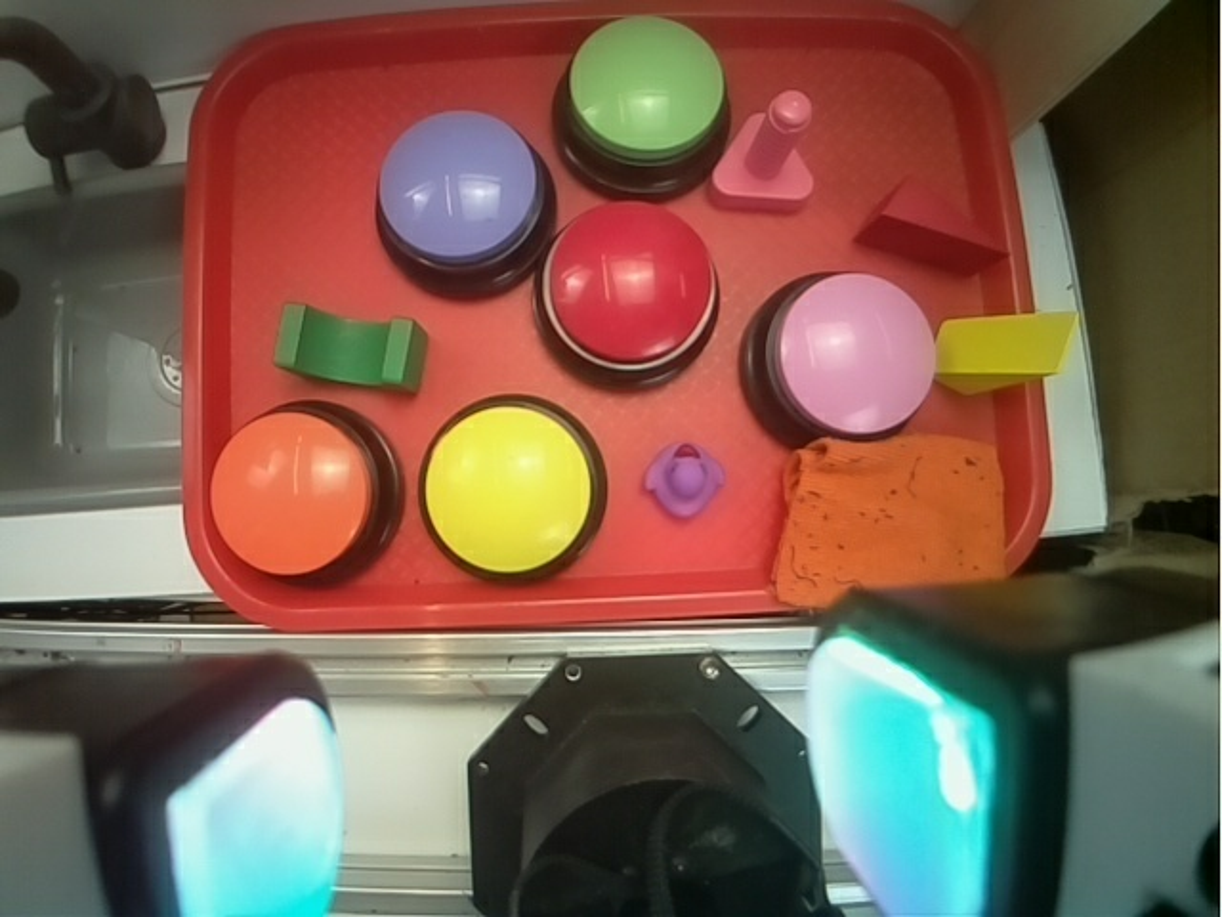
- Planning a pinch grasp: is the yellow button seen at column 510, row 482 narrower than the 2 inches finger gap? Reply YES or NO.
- NO.
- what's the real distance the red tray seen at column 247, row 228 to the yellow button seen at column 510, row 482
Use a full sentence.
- The actual distance between the red tray and the yellow button seen at column 510, row 482 is close to 7.4 inches.
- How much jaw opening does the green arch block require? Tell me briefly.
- The green arch block is approximately 1.1 inches in width.
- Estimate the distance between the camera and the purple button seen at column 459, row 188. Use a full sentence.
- From the look of it, the purple button seen at column 459, row 188 is 10.6 inches from the camera.
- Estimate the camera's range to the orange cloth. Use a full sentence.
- From the look of it, the orange cloth is 10.8 inches from the camera.
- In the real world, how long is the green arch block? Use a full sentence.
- From one end to the other, the green arch block is roughly 2.5 inches.
